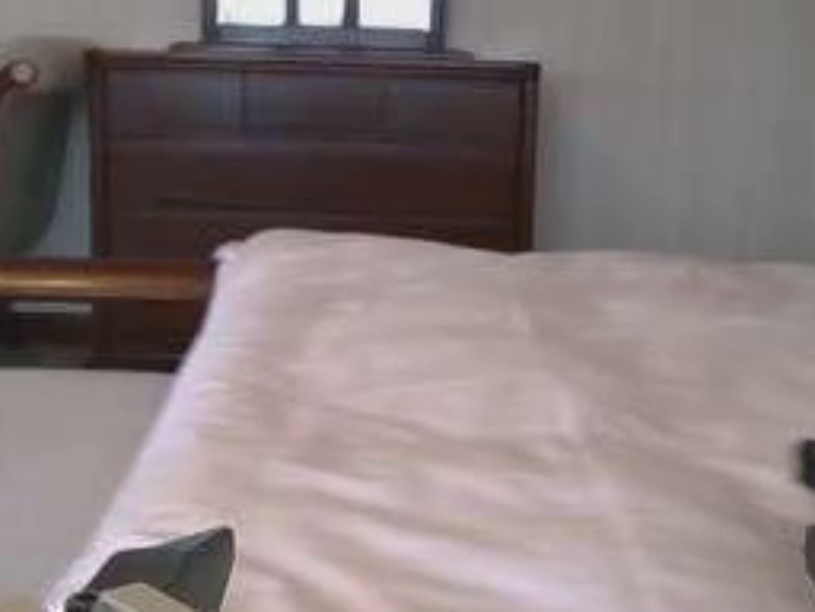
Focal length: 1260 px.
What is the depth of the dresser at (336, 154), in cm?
323.3
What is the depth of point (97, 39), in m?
3.627
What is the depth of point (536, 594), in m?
0.632
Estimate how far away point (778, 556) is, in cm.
68.5
